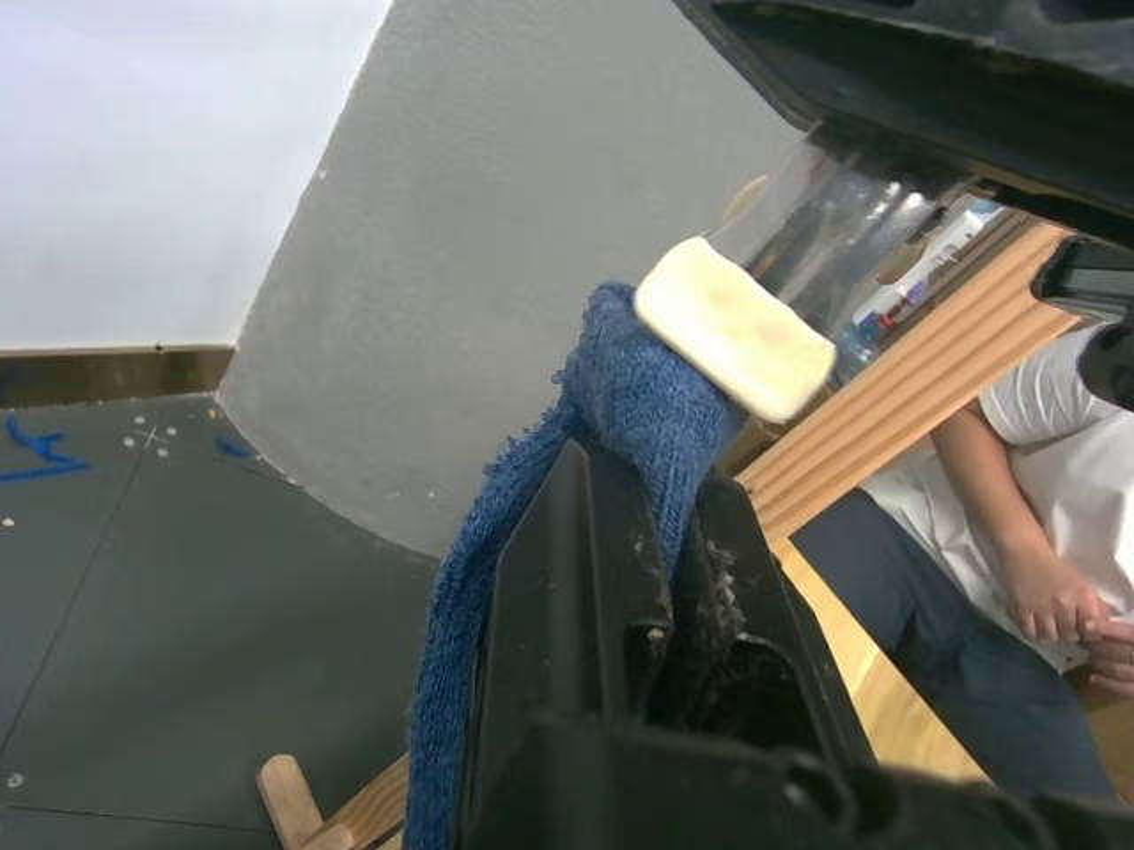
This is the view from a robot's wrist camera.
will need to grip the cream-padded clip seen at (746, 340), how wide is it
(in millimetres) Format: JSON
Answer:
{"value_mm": 11}
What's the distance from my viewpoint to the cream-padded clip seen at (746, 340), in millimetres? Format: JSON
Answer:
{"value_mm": 73}
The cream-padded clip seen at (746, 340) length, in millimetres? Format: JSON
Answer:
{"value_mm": 21}
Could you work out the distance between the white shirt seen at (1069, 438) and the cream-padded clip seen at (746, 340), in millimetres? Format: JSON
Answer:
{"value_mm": 996}
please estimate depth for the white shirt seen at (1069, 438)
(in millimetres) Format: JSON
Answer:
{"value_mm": 858}
